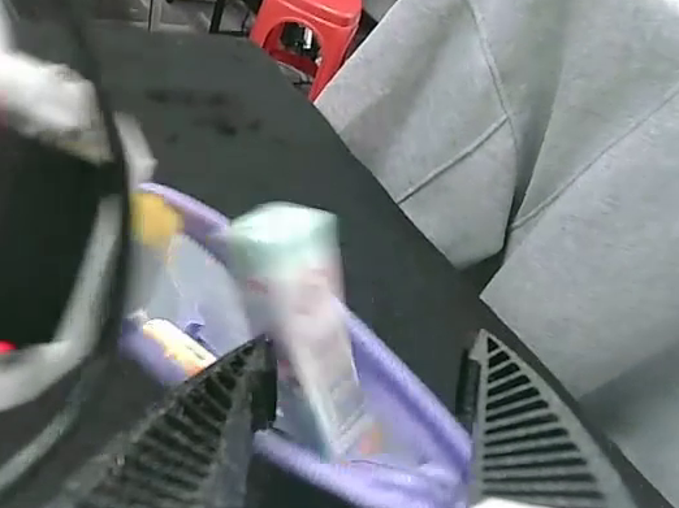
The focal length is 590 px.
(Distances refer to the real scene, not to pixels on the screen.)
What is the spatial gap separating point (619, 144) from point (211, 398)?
424 millimetres

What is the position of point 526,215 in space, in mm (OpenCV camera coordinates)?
(159, -33, 509)

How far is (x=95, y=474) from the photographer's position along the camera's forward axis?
0.084 meters

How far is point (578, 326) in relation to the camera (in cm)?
49.5

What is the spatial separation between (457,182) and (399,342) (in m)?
0.192

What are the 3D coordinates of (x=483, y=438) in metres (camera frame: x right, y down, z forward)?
(0.023, 0.030, 0.097)

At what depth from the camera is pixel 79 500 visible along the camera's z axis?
79mm

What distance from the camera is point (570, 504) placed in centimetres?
8.4

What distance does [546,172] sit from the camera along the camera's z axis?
49.4cm

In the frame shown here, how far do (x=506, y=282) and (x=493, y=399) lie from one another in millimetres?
422

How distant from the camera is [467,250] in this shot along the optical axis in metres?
0.532

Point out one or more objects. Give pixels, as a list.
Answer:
- likely eraser (298, 309)

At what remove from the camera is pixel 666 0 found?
40.2cm

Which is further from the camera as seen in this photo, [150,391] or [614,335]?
[614,335]

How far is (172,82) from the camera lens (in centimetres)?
49.5

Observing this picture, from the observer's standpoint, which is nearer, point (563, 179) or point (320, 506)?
point (320, 506)

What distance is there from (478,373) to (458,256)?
0.427 meters
